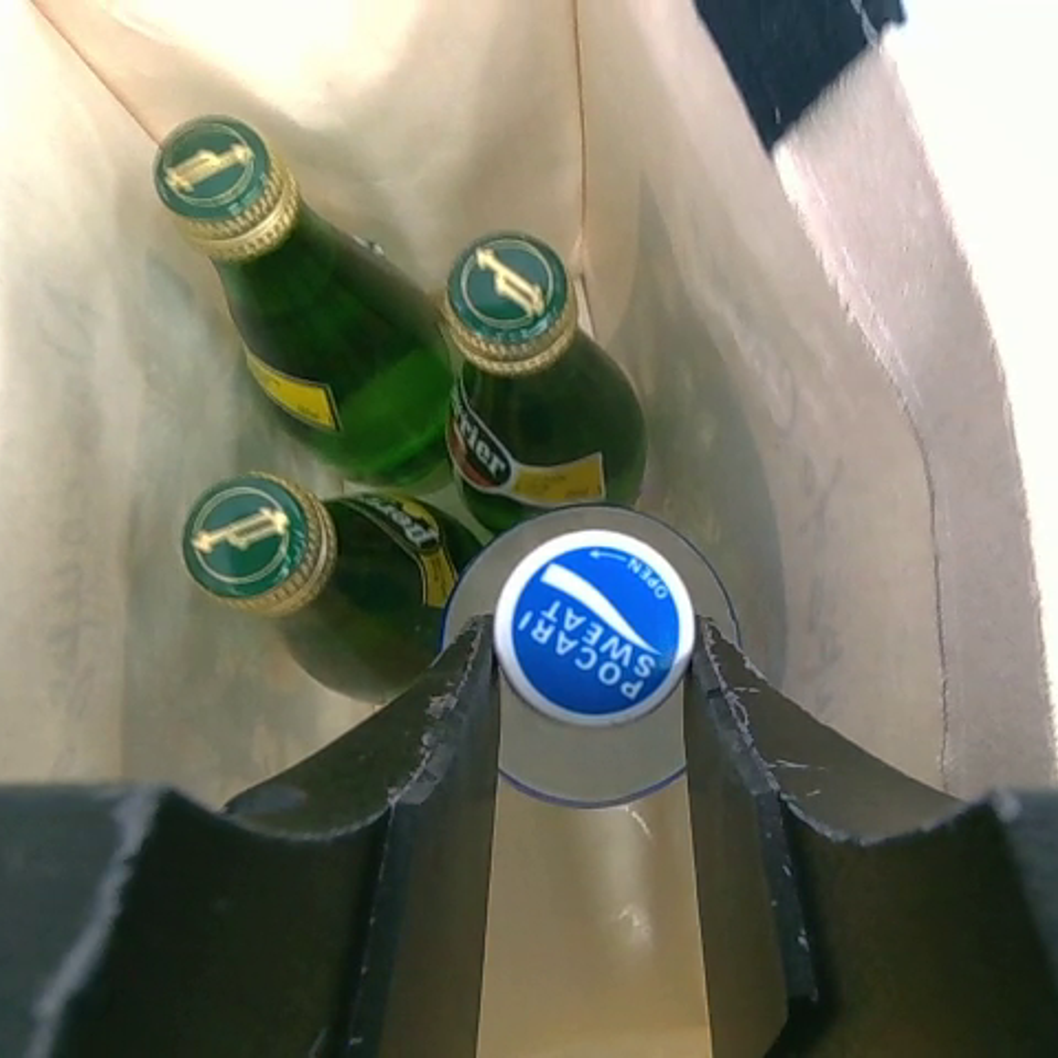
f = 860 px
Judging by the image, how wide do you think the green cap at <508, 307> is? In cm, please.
2.7 centimeters
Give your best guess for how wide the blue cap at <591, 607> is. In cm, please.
3.0 centimeters
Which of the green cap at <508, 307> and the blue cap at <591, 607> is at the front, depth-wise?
the blue cap
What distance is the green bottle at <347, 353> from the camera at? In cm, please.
24.3 centimeters
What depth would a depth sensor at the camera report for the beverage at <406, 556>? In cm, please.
22.7 centimeters
